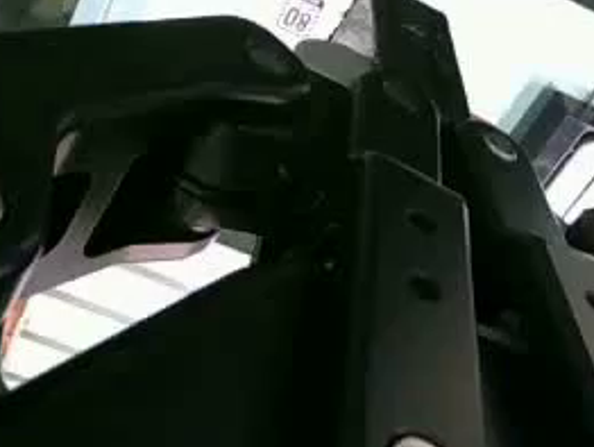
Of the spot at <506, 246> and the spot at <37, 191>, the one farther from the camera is the spot at <506, 246>.
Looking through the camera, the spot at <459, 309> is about 87 millimeters away.
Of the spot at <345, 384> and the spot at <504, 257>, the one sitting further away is the spot at <504, 257>.
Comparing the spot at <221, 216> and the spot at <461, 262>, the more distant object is the spot at <221, 216>.
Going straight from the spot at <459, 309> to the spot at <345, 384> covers 18 millimeters.
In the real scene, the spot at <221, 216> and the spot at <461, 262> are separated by 36 millimeters, point to point.
